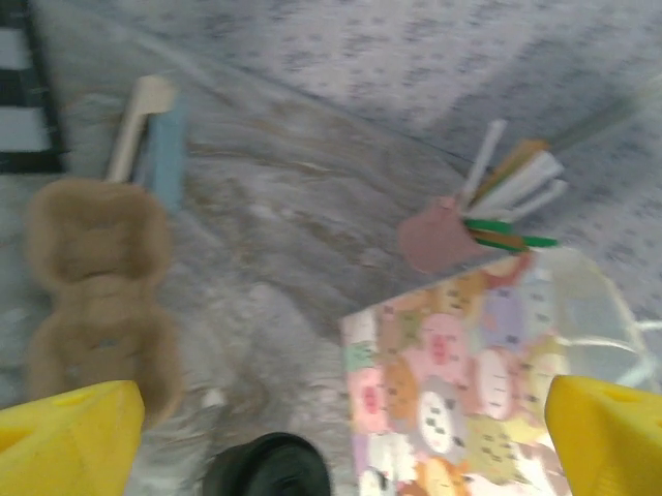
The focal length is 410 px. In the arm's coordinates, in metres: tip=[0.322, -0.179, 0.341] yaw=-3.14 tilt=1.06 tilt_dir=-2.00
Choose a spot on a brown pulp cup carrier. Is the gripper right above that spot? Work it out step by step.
Brown pulp cup carrier: pixel (99, 245)
Spot straight below the gripper: (105, 437)
Gap right in the image ~ -0.044 m
Gap up in the image ~ 0.160 m
Image right, in the arm's axes = (cos(yaw), sin(yaw)) = (cos(-3.14), sin(-3.14)) = (-1.000, -0.002)
Image up, in the arm's axes = (-sin(yaw), cos(yaw)) = (0.002, -1.000)
Move = gap right * image right + gap up * image up = -0.044 * (-1.000, -0.002) + 0.160 * (0.002, -1.000) = (0.044, -0.160) m
Goal = tip + move = (0.322, -0.179) + (0.044, -0.160) = (0.366, -0.339) m
Distance to move = sqrt(0.044**2 + (-0.160)**2) = 0.166 m
Lined up (within 0.02 m)? 0.166 >= 0.02, so no
